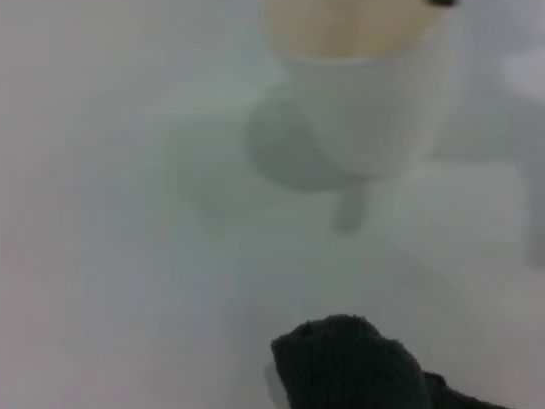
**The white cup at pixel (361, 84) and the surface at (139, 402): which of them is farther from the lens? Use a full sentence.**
Between the surface at (139, 402) and the white cup at pixel (361, 84), the one that lies farther from the camera is the surface at (139, 402).

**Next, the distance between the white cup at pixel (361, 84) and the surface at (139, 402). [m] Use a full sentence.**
The distance of the white cup at pixel (361, 84) from the surface at (139, 402) is about 0.142 metres.

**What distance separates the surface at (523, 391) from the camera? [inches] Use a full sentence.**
The surface at (523, 391) has a depth from the camera of 8.2 inches.

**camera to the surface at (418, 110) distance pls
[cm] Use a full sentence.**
The distance from the camera to the surface at (418, 110) is 22.2 centimetres.

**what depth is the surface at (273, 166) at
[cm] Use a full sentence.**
From the viewpoint of this photo, the surface at (273, 166) is 27.4 centimetres away.

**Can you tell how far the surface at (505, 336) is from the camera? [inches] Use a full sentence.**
The camera is separated from the surface at (505, 336) by 8.6 inches.

